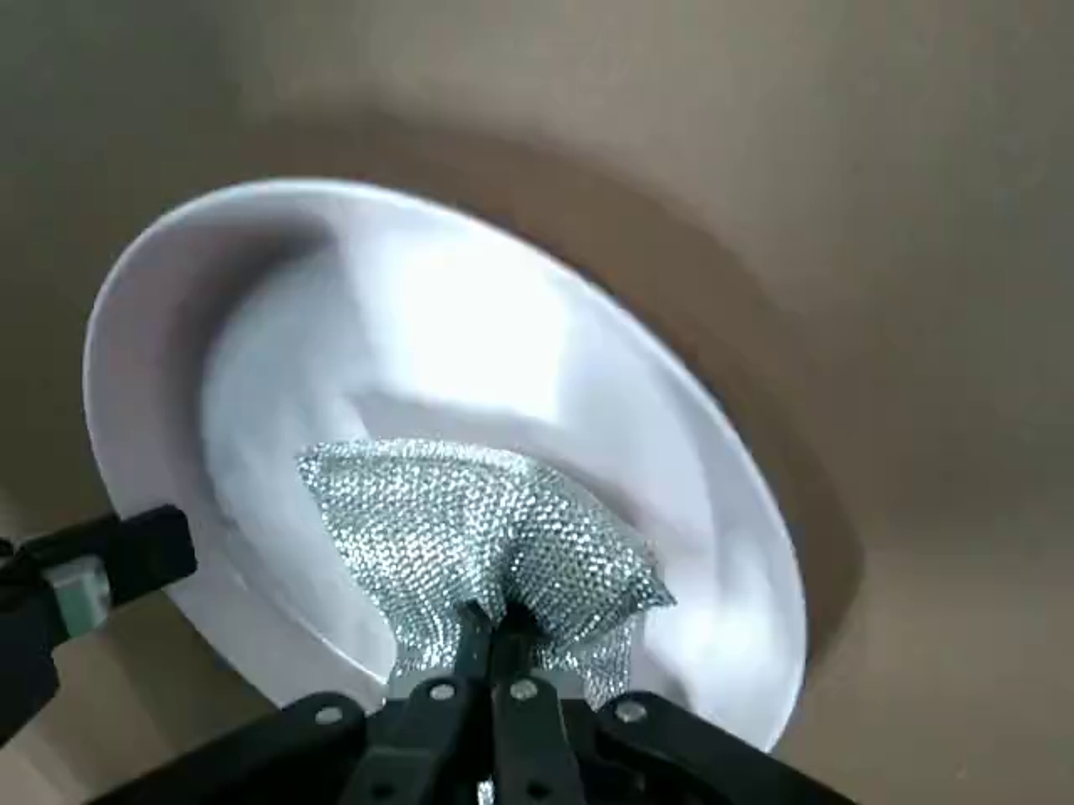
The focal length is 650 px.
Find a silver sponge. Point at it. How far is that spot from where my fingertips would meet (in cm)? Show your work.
Where the fingertips would meet: at (503, 633), depth ≈ 15.6 cm
Silver sponge: at (487, 537), depth ≈ 14.2 cm
Ahead = object depth - fingertip depth = 14.2 - 15.6 = -1.4 cm
Right of the fingertips ≈ -0.3 cm
Down from the fingertips ≈ -2.6 cm
Total distance = sqrt(ahead^2 + right^2 + down^2) = sqrt((-1.4)^2 + (-0.3)^2 + (-2.6)^2) = 3.0 cm
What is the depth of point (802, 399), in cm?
11.8
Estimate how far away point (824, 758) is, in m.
0.16
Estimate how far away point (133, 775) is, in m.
0.36
